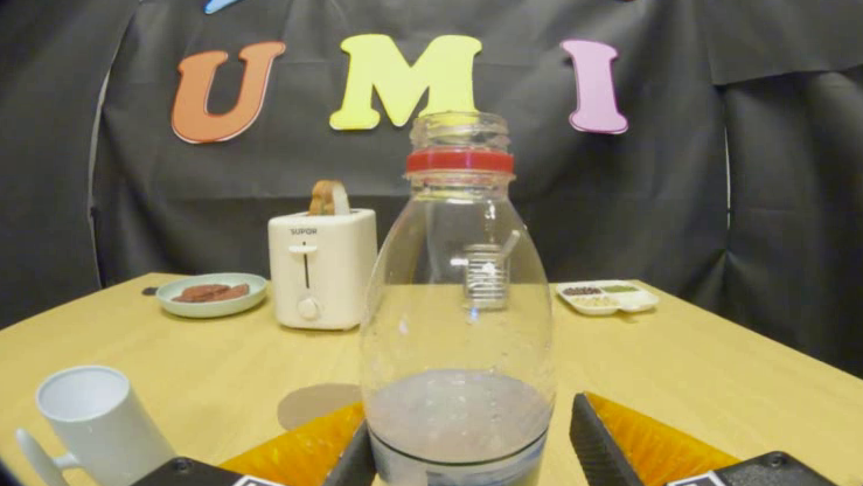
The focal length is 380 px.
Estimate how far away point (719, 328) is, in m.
0.446
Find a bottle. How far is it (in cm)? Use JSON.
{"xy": [457, 328], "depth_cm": 9.7}
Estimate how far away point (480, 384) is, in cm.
9.6
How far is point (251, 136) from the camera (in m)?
0.728
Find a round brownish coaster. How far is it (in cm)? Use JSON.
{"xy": [321, 398], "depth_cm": 29.5}
